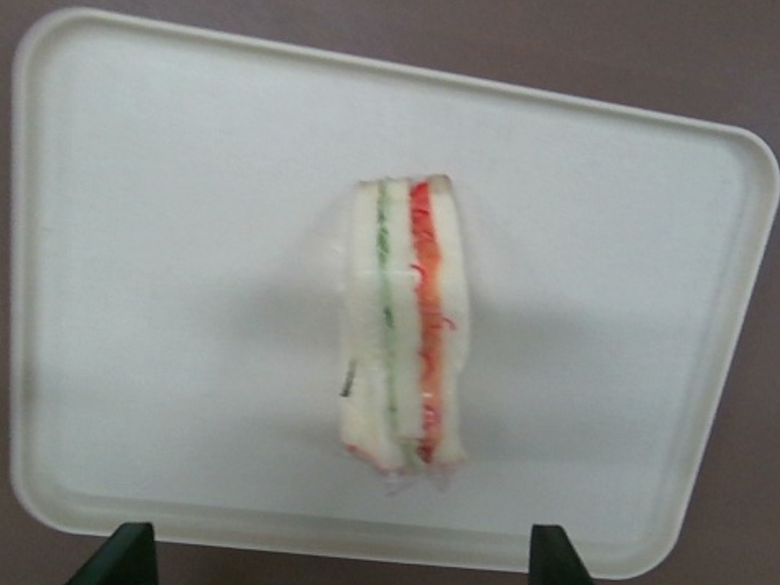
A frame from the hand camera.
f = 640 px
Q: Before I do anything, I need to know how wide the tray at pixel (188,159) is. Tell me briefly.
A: Side to side, the width of the tray at pixel (188,159) is about 27.2 centimeters.
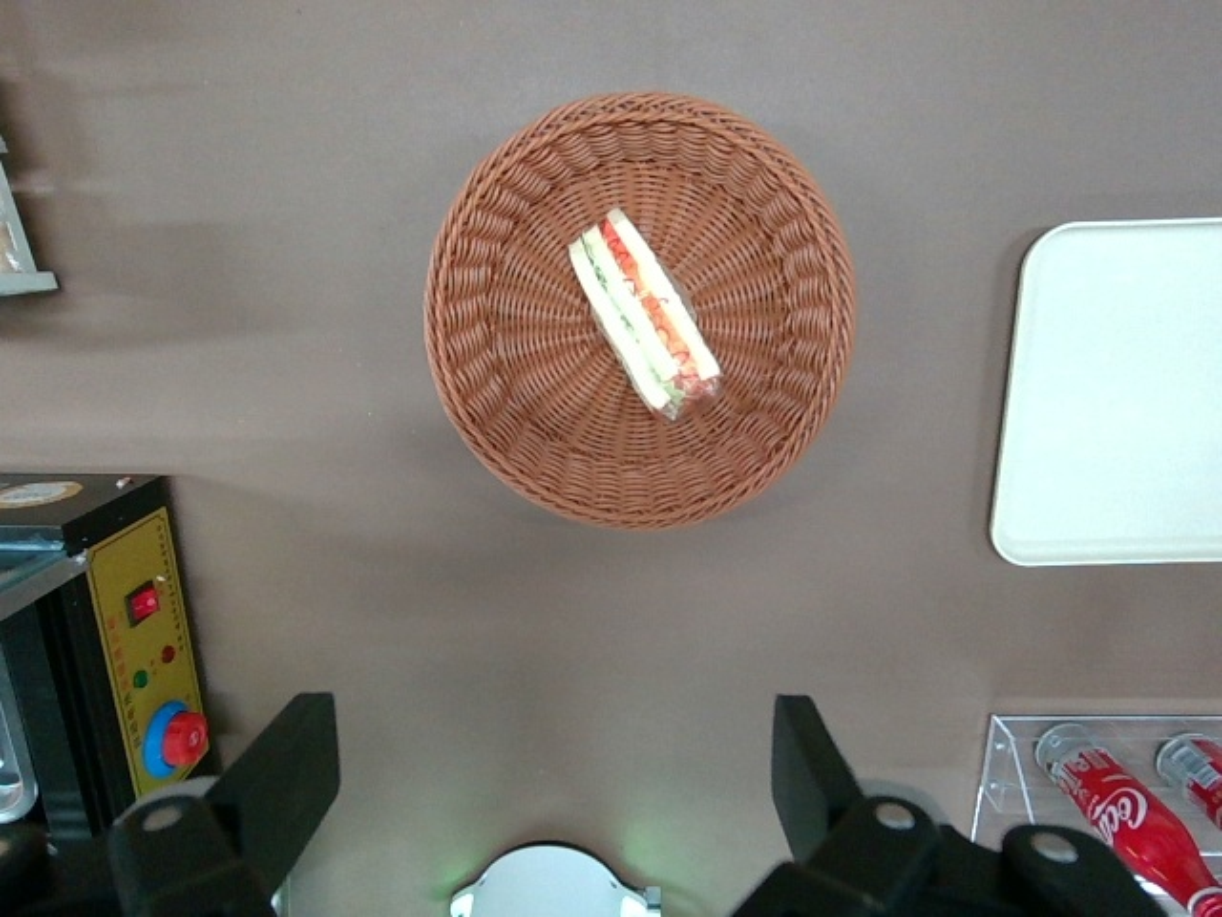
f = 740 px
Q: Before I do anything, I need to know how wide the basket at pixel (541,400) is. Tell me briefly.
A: Side to side, the width of the basket at pixel (541,400) is about 28.8 centimeters.
